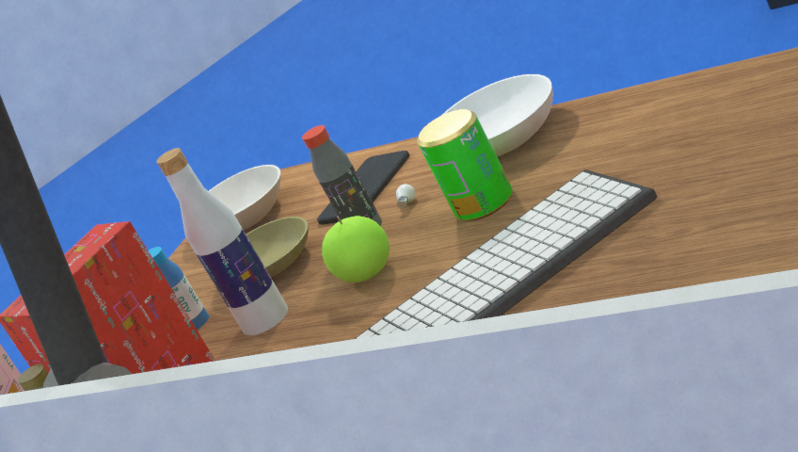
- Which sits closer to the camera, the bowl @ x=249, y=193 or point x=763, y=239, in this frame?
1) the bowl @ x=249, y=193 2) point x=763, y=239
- 2
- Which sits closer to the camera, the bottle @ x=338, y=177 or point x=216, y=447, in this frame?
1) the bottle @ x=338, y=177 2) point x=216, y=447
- 2
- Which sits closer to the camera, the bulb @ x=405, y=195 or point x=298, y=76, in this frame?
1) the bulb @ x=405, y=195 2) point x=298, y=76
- 1
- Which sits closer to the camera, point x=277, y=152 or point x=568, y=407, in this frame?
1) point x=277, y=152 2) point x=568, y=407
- 2
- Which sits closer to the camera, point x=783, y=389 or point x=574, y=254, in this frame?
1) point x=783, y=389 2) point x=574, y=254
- 1
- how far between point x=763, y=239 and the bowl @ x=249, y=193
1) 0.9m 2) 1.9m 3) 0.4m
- 1
